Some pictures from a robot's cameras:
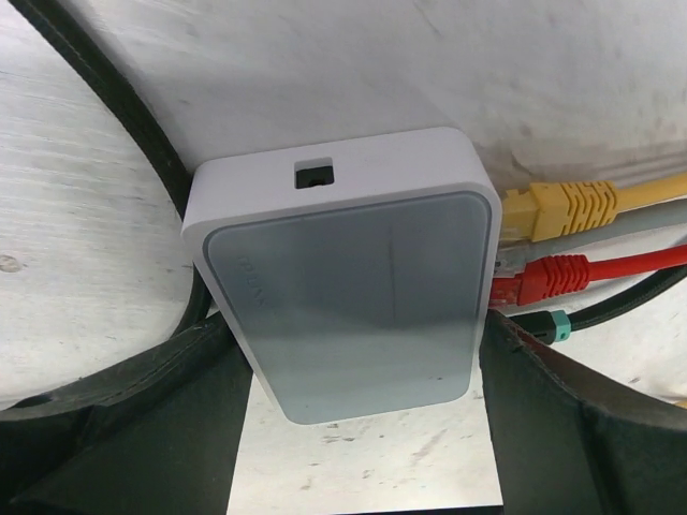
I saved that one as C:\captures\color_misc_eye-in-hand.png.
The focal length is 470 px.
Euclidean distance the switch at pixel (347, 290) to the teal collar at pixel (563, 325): 0.084m
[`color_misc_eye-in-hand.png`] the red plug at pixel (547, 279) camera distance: 0.130m
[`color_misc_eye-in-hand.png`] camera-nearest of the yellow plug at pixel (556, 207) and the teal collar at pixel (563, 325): the yellow plug
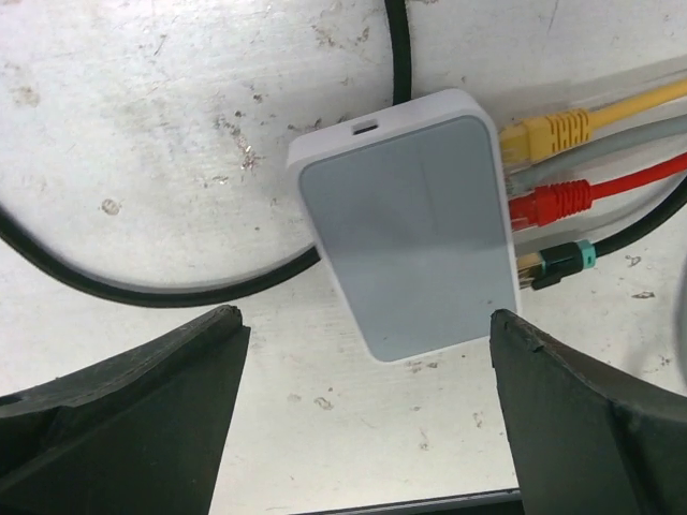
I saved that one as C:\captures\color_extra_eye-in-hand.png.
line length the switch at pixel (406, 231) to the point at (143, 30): 0.111m
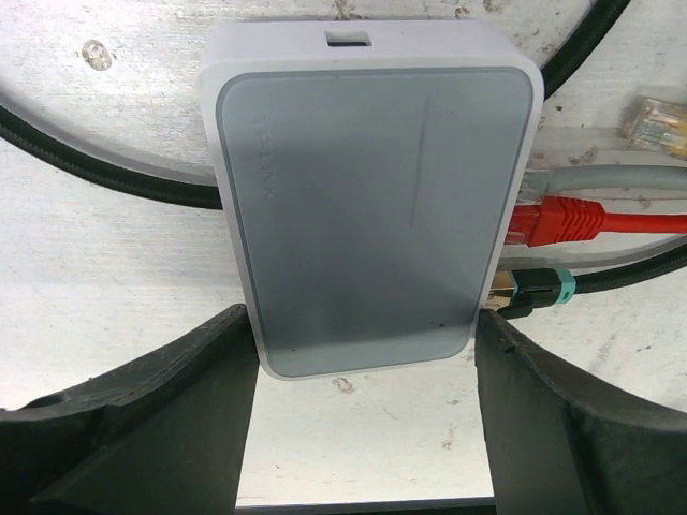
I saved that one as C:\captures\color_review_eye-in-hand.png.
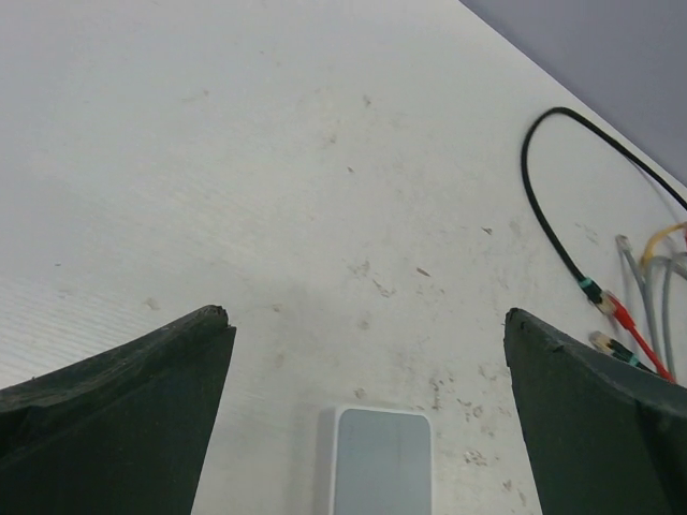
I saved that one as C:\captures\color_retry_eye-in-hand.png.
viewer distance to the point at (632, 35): 0.501m
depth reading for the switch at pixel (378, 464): 0.268m
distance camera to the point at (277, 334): 0.293m
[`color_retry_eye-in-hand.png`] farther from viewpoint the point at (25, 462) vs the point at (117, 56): the point at (117, 56)
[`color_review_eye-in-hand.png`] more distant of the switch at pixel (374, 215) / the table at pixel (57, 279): the table
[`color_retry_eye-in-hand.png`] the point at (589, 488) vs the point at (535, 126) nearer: the point at (589, 488)
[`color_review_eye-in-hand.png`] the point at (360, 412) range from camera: 0.212m
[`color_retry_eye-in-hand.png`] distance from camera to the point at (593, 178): 0.531m
